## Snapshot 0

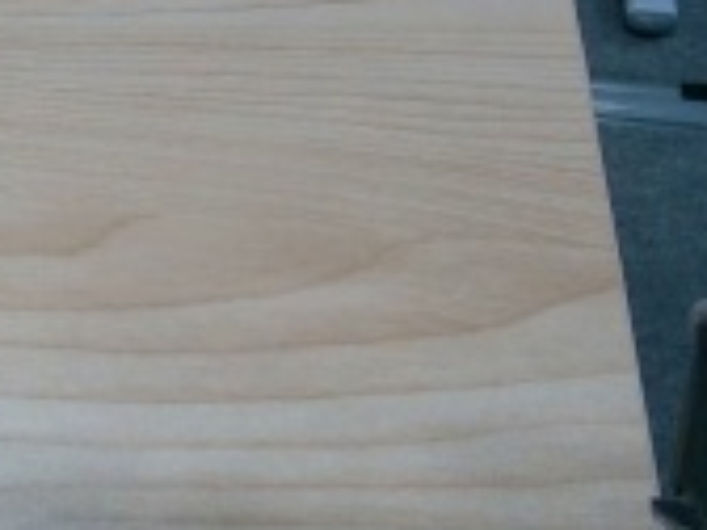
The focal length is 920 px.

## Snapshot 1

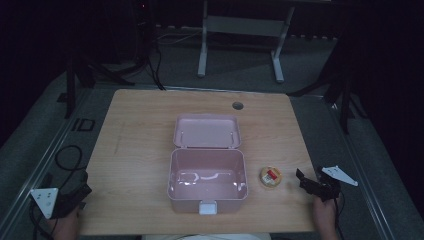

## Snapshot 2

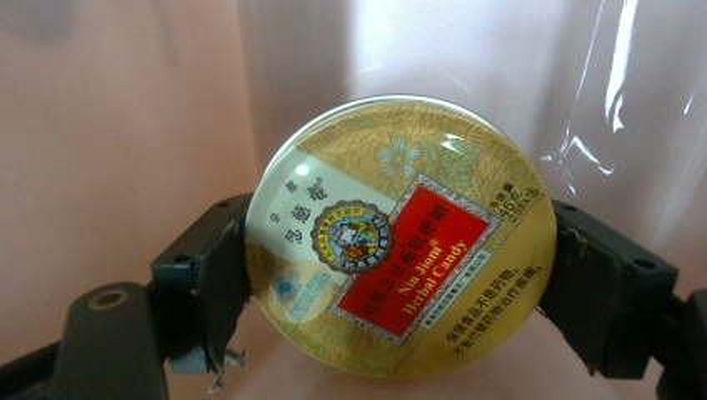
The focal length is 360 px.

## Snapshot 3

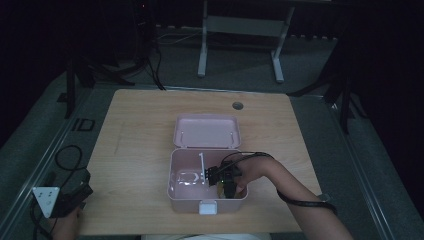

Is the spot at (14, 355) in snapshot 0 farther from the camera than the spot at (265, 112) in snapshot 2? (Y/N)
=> Y.
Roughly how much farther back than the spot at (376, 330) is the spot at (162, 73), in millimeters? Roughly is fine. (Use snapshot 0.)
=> 59mm.
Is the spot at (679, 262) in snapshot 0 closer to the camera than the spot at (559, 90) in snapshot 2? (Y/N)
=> N.
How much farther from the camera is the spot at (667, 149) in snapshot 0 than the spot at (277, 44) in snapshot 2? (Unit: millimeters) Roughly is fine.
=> 1072mm.
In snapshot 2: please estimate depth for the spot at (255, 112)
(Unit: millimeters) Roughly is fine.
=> 126mm.
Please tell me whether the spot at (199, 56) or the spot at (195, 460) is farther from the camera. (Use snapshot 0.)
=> The spot at (199, 56).
